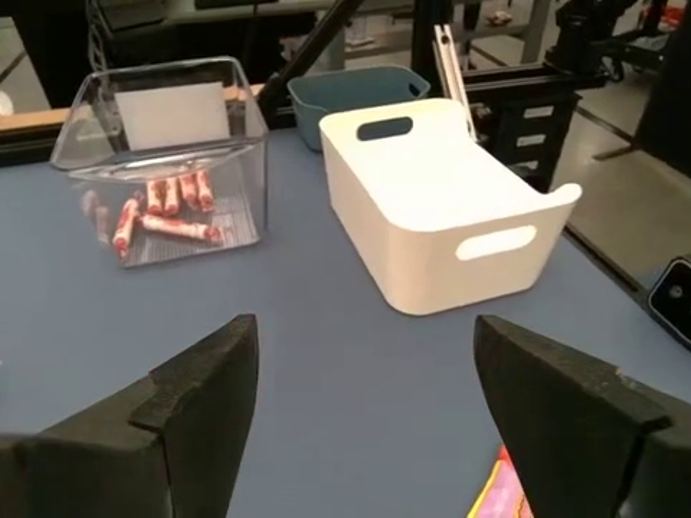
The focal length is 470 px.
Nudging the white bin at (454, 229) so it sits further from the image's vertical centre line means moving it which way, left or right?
right
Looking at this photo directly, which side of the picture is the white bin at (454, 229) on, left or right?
right
